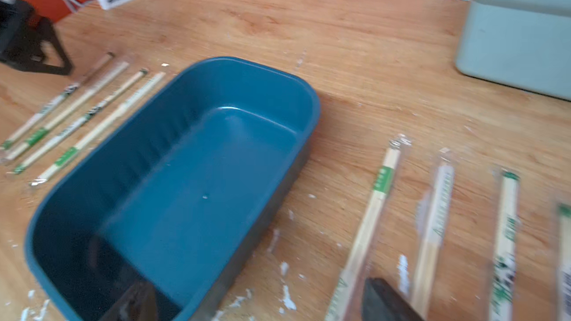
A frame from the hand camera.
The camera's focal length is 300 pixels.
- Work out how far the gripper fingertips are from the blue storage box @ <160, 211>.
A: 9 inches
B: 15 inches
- A: 9 inches
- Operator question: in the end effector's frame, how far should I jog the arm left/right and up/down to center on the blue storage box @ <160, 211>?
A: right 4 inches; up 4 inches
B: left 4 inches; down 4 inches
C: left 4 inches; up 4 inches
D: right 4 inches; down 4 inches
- B: left 4 inches; down 4 inches
